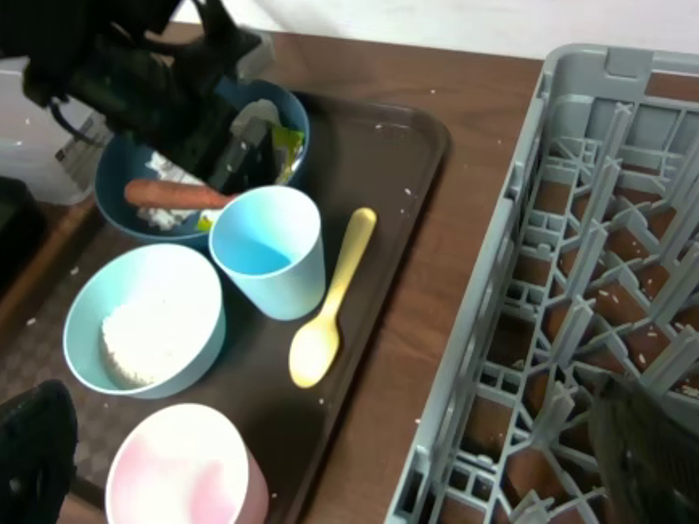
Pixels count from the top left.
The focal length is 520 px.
- Stitching this image onto the right end of a panorama, would the sausage sit nearer the stitch line than the far edge?
= yes
- Does the sausage appear somewhere other than left of the photo's centre?
= no
- Does the bowl at x=160, y=273 come before or after the image centre in a left-to-right scan?
= before
